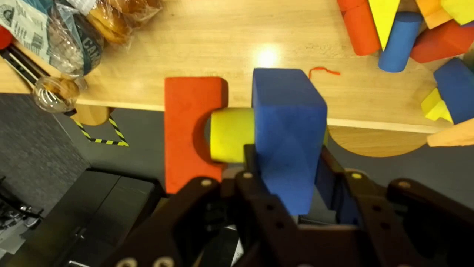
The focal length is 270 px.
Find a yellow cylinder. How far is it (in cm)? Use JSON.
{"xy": [233, 135], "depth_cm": 16.7}
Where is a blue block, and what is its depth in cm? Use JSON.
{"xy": [290, 141], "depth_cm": 14.8}
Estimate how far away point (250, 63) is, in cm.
52.8
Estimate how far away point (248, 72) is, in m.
0.544
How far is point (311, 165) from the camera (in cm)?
15.4
